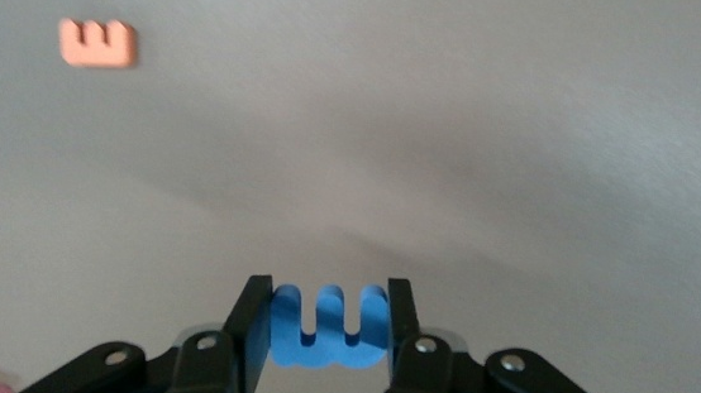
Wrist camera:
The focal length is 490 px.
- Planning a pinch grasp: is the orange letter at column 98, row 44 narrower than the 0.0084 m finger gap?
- No
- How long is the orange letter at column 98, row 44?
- 0.036 m
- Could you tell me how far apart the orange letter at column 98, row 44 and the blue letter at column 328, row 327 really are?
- 0.173 m
